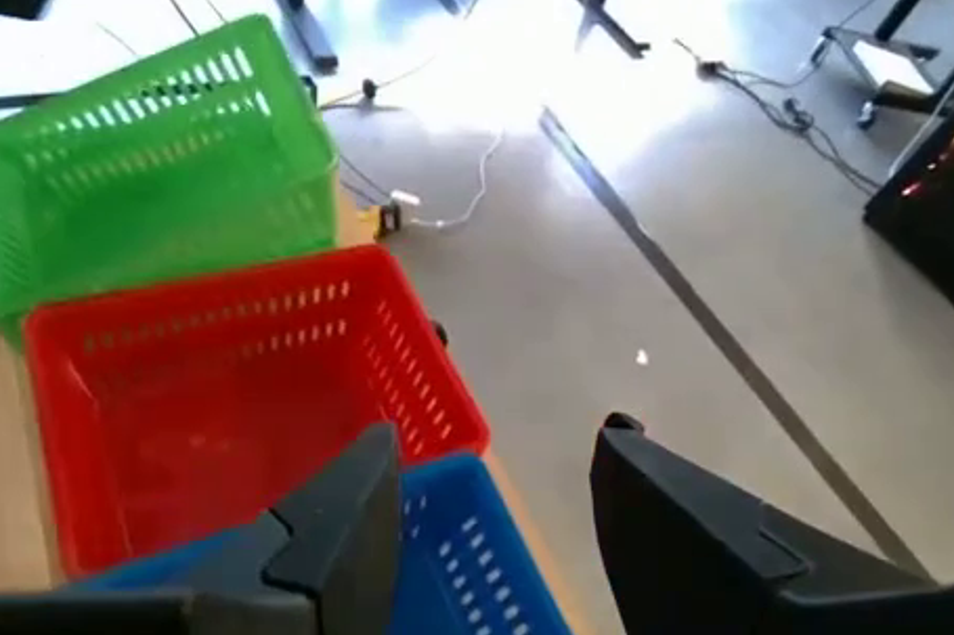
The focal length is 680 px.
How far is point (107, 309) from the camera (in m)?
0.286
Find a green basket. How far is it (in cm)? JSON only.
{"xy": [156, 181], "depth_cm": 38.2}
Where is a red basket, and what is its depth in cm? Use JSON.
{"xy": [217, 376], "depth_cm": 33.7}
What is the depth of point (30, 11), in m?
0.220
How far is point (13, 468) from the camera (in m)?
0.434
